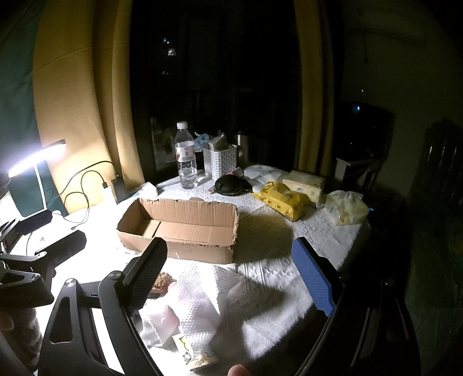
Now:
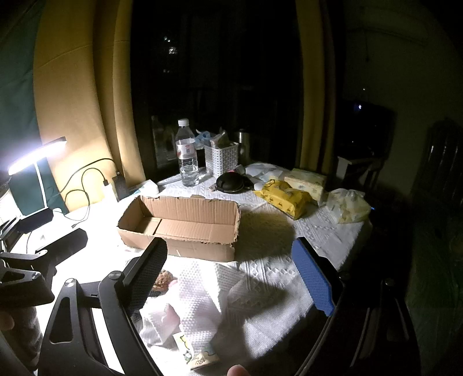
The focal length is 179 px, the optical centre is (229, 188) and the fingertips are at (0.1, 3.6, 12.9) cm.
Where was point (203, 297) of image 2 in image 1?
[202, 299]
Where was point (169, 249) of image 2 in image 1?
[168, 251]
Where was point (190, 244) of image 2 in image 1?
[189, 246]
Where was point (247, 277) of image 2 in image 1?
[246, 279]
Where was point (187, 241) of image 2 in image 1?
[186, 243]
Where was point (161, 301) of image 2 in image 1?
[161, 303]
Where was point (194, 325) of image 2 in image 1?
[193, 326]
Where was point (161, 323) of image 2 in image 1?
[160, 324]
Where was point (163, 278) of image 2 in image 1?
[162, 280]
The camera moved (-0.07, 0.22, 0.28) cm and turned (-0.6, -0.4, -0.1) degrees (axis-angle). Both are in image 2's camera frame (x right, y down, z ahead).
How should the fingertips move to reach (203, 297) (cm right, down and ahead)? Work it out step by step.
In image 1: (202, 299)
Lens distortion: too large to triangulate
Depth by eye ≈ 23.4 cm
Right of the camera ≈ -3.9 cm
Down from the camera ≈ 16.6 cm
From the fingertips = (right, down, depth) − fingertips = (-3.9, 16.6, 23.4) − (0.1, 3.6, 12.9) = (-4.0, 13.0, 10.5) cm
Between the fingers? no
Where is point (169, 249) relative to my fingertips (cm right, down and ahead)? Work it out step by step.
In image 1: (168, 251)
Lens distortion: small
With the camera's turn undone = (168, 251) rotated by (0.6, 0.4, 0.1) degrees = (170, 249)
Parallax in x = 170 − 169 = 1 px, too small to triangulate
Depth by eye ≈ 33.0 cm
Right of the camera ≈ -12.1 cm
Down from the camera ≈ 12.3 cm
From the fingertips = (right, down, depth) − fingertips = (-12.1, 12.3, 33.0) − (0.1, 3.6, 12.9) = (-12.2, 8.7, 20.1) cm
Between the fingers? no
